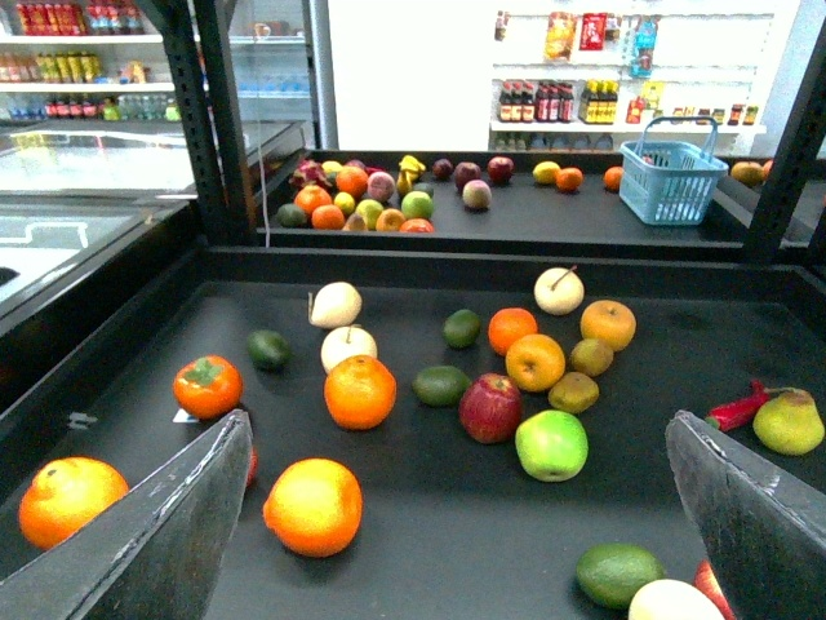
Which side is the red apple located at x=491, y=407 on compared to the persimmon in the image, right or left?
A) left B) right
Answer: B) right
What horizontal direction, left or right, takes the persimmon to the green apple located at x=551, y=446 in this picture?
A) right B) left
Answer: A) right
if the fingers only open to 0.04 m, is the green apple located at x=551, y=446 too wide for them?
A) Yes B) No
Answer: A) Yes
